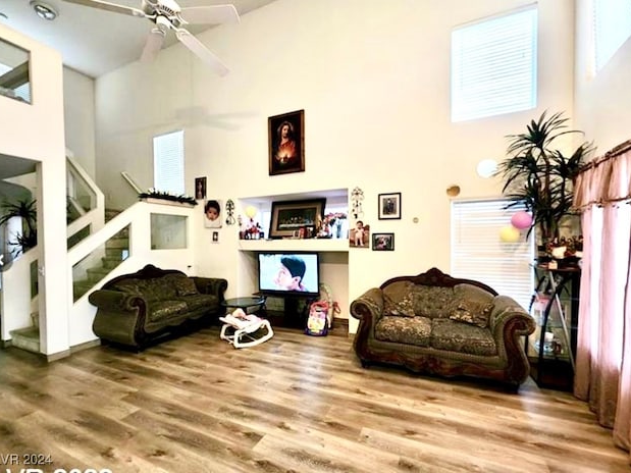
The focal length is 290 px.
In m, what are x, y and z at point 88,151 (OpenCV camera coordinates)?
(-5.57, -2.09, 7.09)

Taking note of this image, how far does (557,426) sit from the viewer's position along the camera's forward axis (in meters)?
2.20

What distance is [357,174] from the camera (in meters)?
4.21

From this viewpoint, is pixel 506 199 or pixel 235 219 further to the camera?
pixel 235 219

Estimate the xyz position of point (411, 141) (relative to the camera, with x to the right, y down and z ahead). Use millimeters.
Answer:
(1283, -1276, 3862)

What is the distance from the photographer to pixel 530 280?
339 centimetres

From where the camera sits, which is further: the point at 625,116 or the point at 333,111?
the point at 333,111

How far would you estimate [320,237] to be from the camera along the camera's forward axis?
461 cm

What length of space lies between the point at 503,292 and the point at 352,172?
2.49 m

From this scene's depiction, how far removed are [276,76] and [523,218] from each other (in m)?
4.12

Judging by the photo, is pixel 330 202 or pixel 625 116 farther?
pixel 330 202

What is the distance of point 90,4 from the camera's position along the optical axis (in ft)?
8.62

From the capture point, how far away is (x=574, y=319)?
287cm

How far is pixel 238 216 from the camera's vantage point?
5.16 m

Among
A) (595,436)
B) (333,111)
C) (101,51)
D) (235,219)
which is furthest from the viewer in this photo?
(101,51)

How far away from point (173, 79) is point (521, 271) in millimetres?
6872

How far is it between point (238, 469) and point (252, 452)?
0.52 ft

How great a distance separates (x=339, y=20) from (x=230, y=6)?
2300 millimetres

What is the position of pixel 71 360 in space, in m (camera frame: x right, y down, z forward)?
(-2.97, 1.51, 3.53)

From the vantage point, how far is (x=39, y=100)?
346 cm

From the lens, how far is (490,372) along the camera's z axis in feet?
8.94

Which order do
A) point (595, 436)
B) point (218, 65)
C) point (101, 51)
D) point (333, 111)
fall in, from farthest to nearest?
point (101, 51), point (333, 111), point (218, 65), point (595, 436)

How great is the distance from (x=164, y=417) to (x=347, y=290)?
3.13m
